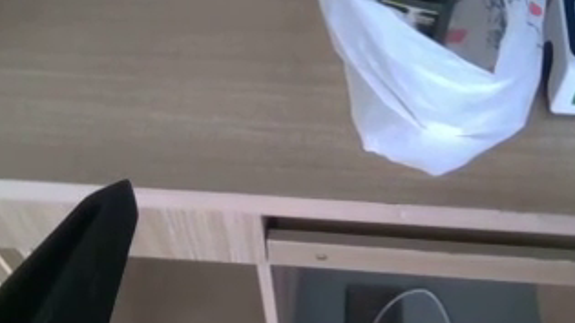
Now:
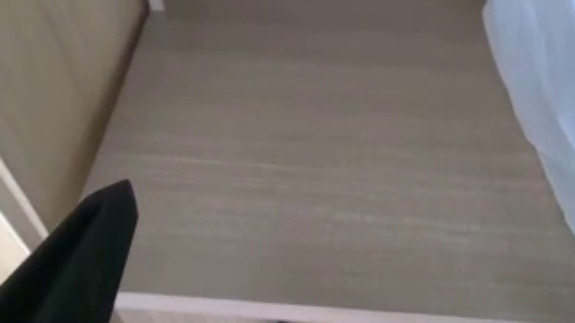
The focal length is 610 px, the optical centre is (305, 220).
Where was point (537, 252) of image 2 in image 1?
[326, 143]
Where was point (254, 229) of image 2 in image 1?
[77, 126]
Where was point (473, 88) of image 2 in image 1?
[300, 12]
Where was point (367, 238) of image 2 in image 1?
[176, 132]
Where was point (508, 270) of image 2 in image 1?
[296, 157]
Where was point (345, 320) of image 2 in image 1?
[148, 200]
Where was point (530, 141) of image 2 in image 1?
[340, 54]
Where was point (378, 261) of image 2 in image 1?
[181, 150]
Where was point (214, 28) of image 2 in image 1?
out of view
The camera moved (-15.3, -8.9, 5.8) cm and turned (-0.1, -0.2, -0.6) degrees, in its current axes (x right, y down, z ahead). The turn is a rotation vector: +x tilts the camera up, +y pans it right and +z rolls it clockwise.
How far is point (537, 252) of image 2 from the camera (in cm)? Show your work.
In image 1: (326, 143)
Lens distortion: small
With the camera's turn undone = (326, 143) rotated by (0.1, 0.2, 0.6) degrees = (329, 142)
Parallax in x = 329 − 537 = -208 px
Pixels from centre = 329 − 305 = 24 px
Depth = (focal length × move right − pixels from centre × move ahead) / parallax = (610 × (-15.3) − 24 × 5.8) / (-208) = (-9333 − 139.2) / (-208) = -9472.2 / (-208) = 45.5 cm
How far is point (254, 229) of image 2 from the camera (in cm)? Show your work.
In image 1: (77, 126)
Lens distortion: small
With the camera's turn undone = (77, 126) rotated by (0.1, 0.2, 0.6) degrees = (80, 123)
Parallax in x = 80 − 254 = -174 px
Pixels from centre = 80 − 305 = -225 px
Depth = (focal length × move right − pixels from centre × move ahead) / parallax = (610 × (-15.3) − (-225) × 5.8) / (-174) = (-9333 − (-1305)) / (-174) = -8028 / (-174) = 46.1 cm
